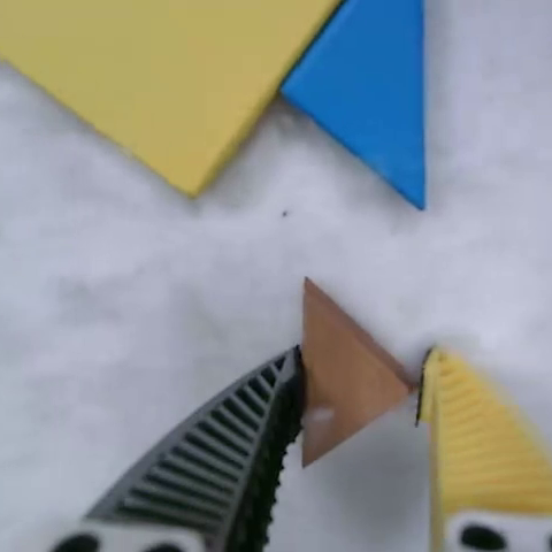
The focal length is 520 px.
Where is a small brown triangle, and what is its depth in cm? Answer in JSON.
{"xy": [335, 357], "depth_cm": 11.3}
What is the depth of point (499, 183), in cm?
10.5
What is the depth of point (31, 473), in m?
0.144
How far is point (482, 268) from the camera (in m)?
0.112
